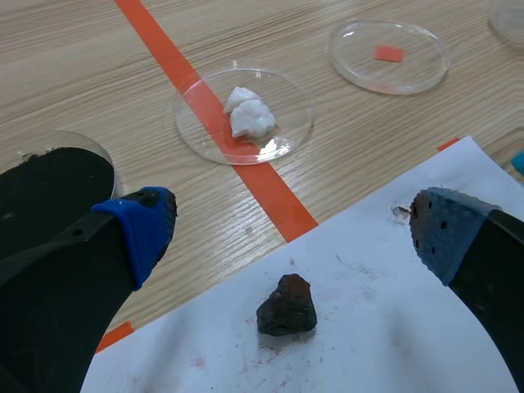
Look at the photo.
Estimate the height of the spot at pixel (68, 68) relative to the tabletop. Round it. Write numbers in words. zero centimetres
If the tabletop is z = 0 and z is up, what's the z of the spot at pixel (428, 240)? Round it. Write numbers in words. six centimetres
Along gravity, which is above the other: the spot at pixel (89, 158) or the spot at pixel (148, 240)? the spot at pixel (148, 240)
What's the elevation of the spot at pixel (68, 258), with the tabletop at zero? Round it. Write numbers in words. eight centimetres
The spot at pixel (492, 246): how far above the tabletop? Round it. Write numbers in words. eight centimetres
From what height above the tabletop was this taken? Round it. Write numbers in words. fifteen centimetres
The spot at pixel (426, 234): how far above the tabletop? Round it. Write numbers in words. six centimetres
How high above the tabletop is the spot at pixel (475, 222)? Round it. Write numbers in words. eight centimetres
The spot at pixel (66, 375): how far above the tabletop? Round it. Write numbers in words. seven centimetres
